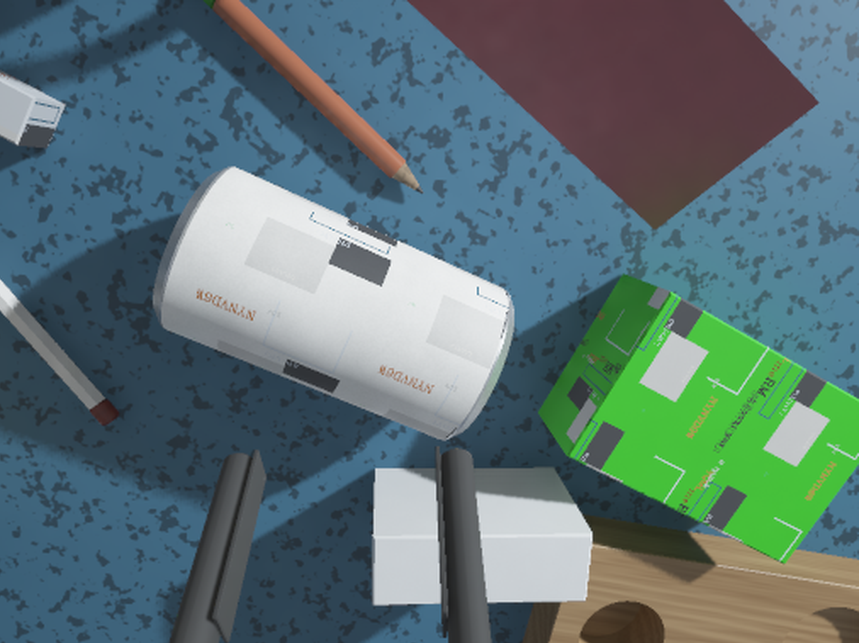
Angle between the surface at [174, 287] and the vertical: 74 deg
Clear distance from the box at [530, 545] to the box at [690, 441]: 0.021 meters
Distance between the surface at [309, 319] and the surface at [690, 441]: 0.159 meters
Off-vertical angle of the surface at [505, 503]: 0 deg
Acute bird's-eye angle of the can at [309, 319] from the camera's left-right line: 25 deg
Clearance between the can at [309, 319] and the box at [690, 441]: 0.045 meters
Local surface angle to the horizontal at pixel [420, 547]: 1 deg
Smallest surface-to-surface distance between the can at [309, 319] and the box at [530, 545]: 0.032 meters
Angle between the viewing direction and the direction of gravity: 14 deg
